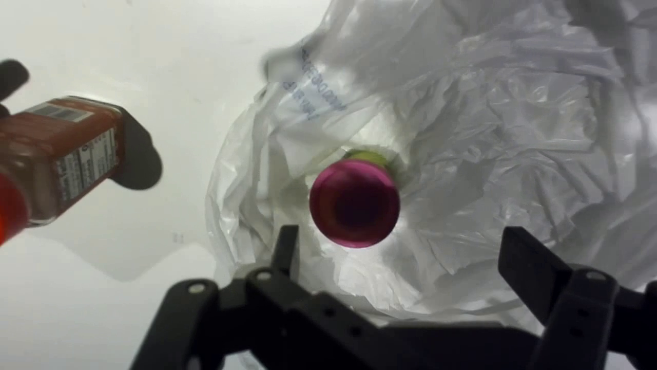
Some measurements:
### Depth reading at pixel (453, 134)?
about 0.233 m

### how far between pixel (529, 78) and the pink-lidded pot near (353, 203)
about 0.121 m

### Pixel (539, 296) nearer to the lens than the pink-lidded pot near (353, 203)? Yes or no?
yes

